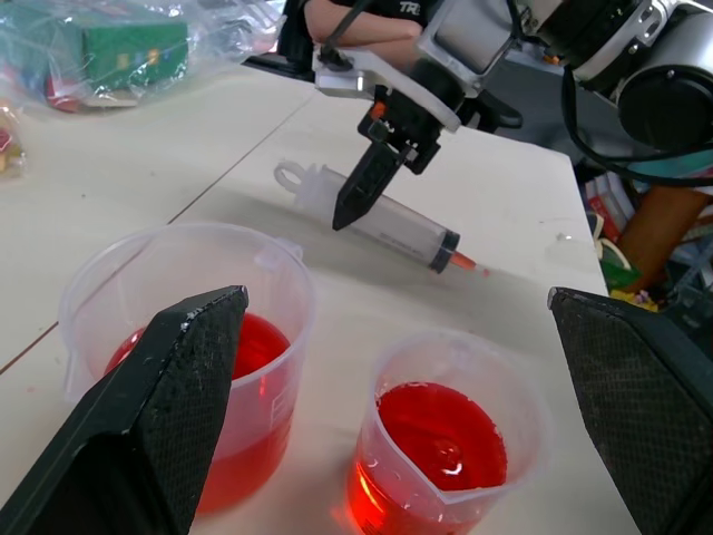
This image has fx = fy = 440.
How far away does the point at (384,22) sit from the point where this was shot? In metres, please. I'd say 1.042 m.
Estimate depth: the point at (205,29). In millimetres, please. Somewhere near 551 mm.
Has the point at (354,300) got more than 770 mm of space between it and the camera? no
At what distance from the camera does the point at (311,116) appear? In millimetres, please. Roughly 595 mm.
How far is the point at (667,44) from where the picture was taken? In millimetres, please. That's 250 mm.
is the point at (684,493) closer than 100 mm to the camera yes
